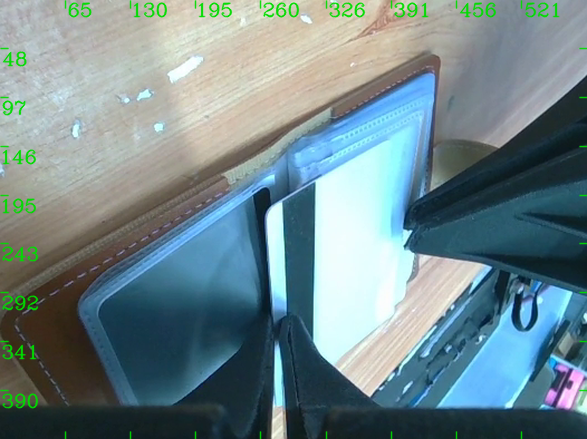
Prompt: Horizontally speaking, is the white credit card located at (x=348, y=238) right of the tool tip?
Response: yes

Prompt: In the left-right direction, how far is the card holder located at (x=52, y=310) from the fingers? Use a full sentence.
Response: Laterally, the card holder located at (x=52, y=310) lies away from the gripper tips by 4.7 centimetres left.

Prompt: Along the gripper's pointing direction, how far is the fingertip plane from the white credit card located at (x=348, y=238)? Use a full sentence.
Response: Depth-wise, along the approach, the white credit card located at (x=348, y=238) lies in front of the fingers by 2.6 centimetres.

